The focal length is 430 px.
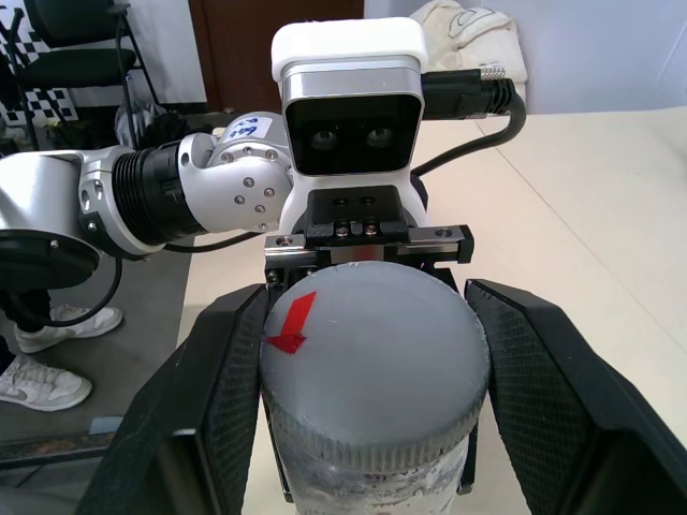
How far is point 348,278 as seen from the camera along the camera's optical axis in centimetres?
9.9

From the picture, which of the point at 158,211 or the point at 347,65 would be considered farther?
the point at 158,211

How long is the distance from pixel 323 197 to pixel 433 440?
10.0 centimetres

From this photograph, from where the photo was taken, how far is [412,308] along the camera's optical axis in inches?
3.62

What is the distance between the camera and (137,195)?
23.0 cm

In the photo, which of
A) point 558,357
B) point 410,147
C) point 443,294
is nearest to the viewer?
point 558,357

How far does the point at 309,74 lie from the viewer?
116 mm

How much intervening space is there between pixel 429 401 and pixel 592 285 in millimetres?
356

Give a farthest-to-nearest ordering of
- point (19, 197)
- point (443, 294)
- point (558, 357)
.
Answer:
point (19, 197) → point (443, 294) → point (558, 357)

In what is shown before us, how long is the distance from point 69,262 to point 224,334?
0.678 feet

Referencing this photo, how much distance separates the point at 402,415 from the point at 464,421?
0.038 feet

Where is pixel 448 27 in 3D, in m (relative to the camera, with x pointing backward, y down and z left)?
(-1.022, -0.554, -0.266)

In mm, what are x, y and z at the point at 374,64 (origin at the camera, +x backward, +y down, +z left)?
(-117, -53, -10)

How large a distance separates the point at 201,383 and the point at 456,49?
42.88 inches

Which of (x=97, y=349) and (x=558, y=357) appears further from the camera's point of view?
(x=97, y=349)

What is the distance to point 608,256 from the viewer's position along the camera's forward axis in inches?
15.69

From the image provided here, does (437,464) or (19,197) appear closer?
(437,464)

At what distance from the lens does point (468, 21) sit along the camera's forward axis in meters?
0.993

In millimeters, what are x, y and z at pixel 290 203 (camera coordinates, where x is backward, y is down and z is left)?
(-177, -22, 20)

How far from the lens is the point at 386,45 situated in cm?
11.8

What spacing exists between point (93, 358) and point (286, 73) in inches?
46.80

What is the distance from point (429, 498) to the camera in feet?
0.279

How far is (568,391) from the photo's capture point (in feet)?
0.199
